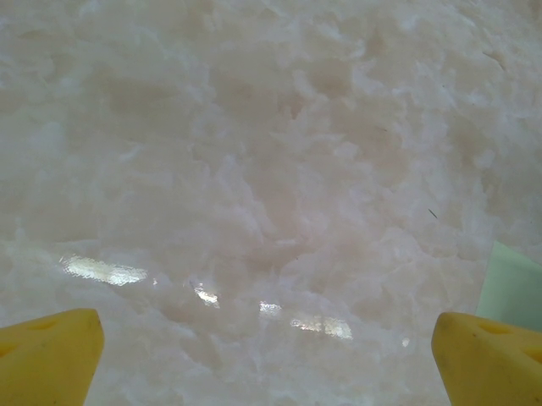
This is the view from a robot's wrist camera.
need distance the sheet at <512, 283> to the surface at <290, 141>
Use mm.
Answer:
Approximately 219 millimetres.
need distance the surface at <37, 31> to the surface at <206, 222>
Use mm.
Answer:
Approximately 164 millimetres.
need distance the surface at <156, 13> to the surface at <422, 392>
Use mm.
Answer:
Approximately 330 millimetres.
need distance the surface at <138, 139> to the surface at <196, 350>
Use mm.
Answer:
Approximately 139 millimetres.
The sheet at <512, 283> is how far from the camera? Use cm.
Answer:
Approximately 27 centimetres.
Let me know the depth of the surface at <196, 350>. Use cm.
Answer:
Approximately 20 centimetres.
